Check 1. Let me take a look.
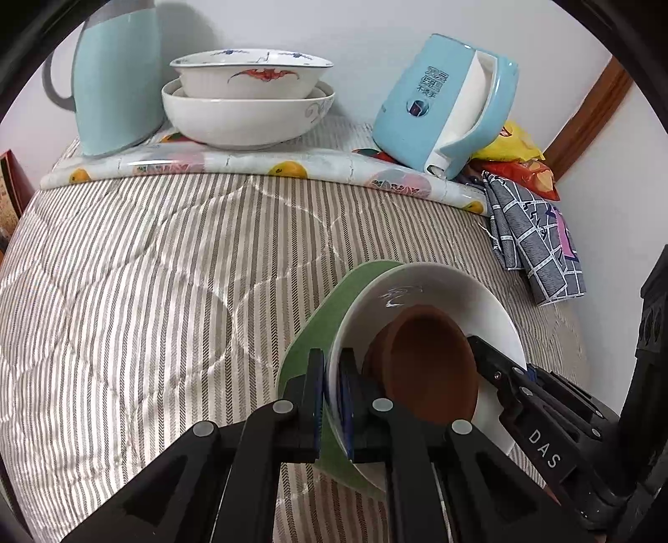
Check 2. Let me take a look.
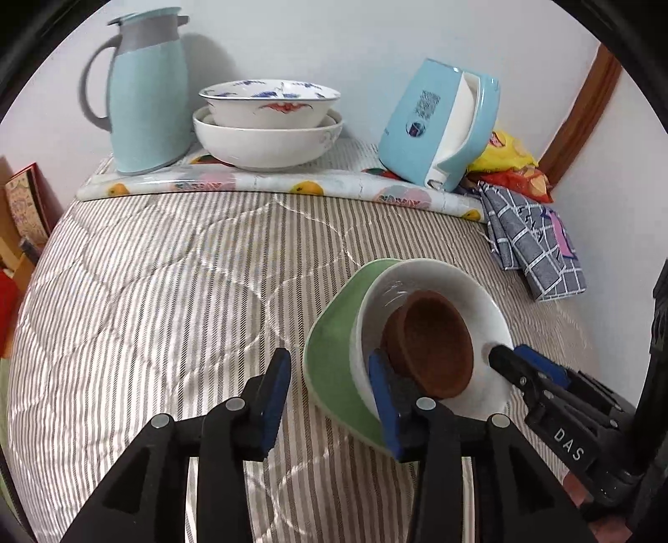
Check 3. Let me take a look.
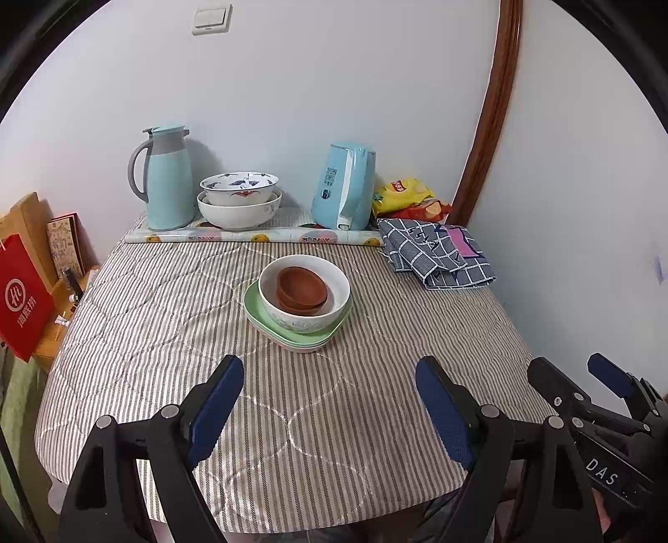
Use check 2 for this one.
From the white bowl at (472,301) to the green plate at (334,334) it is 105 mm.
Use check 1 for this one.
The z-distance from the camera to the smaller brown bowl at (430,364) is 125 mm.
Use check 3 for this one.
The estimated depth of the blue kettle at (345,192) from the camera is 524 mm.
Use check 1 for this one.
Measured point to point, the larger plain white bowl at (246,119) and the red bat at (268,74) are 45 mm apart.
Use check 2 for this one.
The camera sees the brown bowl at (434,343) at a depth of 156 mm.
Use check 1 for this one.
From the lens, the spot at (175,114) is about 162 mm away.
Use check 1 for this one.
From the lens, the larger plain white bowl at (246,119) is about 174 mm away.
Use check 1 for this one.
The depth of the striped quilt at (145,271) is 161 mm.
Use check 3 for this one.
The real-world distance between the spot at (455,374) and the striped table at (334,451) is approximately 224 mm.
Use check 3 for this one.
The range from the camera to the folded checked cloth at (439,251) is 552 mm.
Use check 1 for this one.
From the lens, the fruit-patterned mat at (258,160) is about 217 mm away.
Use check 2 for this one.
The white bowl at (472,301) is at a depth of 170 mm.
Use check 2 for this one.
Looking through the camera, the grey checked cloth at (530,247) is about 268 mm away.
